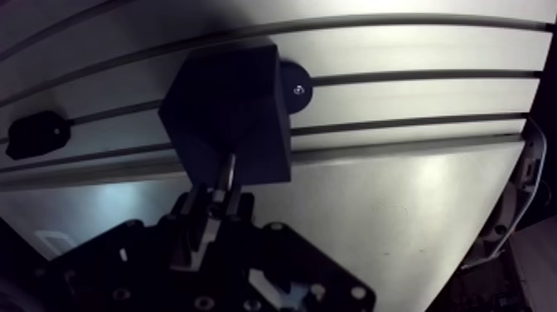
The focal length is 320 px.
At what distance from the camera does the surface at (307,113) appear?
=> Close to 11 in.
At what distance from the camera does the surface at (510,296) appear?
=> Close to 60 in.
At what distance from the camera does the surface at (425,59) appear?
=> Close to 9 in.
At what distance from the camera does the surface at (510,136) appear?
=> Close to 11 in.
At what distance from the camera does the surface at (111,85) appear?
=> Close to 10 in.
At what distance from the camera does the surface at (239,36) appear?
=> Close to 9 in.
